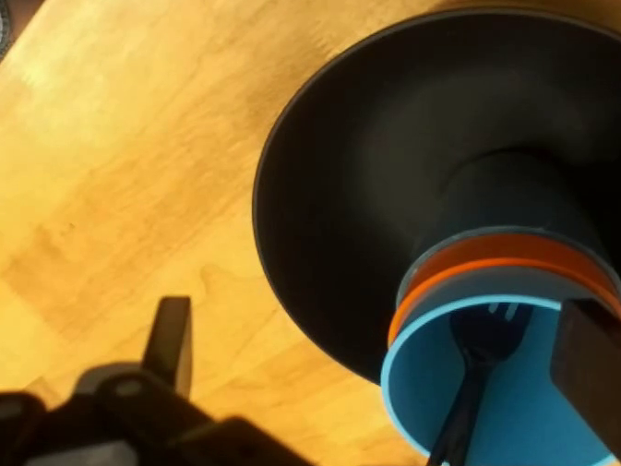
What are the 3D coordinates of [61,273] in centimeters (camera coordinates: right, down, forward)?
(-15.8, 2.6, 41.6)

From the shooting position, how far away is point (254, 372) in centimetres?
41.9

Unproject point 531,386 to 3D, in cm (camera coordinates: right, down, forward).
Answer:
(7.8, 5.5, 25.1)

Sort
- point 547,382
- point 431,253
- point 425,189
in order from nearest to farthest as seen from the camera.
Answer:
1. point 431,253
2. point 547,382
3. point 425,189

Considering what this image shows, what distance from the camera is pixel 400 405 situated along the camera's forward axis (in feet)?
0.733

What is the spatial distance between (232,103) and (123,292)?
0.152m

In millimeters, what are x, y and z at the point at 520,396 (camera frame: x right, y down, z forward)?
(74, 59, 249)

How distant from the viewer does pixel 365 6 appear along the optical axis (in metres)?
0.290

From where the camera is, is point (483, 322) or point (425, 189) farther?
point (425, 189)

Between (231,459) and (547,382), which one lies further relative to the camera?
(547,382)

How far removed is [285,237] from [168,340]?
16.7 centimetres

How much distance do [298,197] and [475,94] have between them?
0.282 ft

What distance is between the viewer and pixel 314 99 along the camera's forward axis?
252 millimetres

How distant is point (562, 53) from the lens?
10.23 inches

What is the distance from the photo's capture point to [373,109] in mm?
300

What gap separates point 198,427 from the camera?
96mm

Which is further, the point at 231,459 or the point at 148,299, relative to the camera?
the point at 148,299

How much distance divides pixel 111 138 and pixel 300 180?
123mm

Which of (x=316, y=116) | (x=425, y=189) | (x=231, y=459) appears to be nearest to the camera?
(x=231, y=459)

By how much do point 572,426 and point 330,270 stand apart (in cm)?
12.7

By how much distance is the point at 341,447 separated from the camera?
0.435 m

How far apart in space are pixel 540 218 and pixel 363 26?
12.0cm

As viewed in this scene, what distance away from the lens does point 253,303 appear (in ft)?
1.278
